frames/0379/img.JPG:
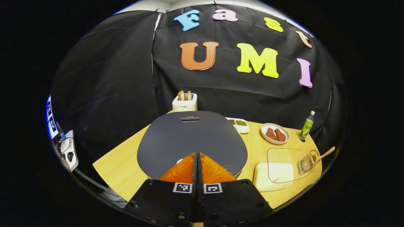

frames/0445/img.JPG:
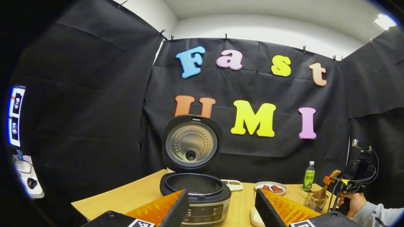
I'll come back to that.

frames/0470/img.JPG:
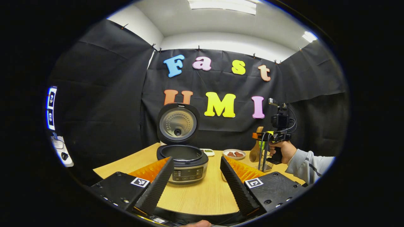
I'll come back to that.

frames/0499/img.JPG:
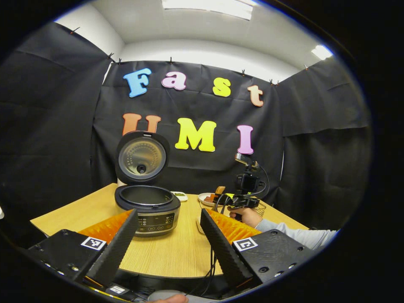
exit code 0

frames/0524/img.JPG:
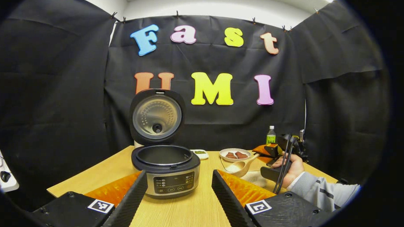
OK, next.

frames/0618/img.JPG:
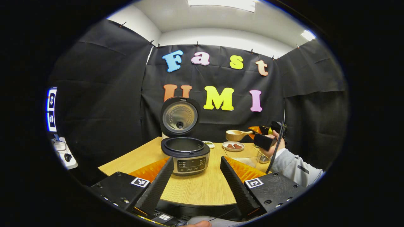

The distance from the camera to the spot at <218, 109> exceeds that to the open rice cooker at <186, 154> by 79.3 centimeters.
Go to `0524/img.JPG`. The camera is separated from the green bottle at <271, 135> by 86.3 centimeters.
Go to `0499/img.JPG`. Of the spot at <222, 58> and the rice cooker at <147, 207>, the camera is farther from the spot at <222, 58>.
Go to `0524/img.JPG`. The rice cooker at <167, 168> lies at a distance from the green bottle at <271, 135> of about 74.9 centimeters.
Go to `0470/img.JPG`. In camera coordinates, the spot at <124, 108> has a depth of 83.5 centimeters.
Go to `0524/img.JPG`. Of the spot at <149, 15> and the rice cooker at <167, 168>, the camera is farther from the spot at <149, 15>.
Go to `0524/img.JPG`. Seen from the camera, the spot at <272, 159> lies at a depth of 41.5 centimeters.
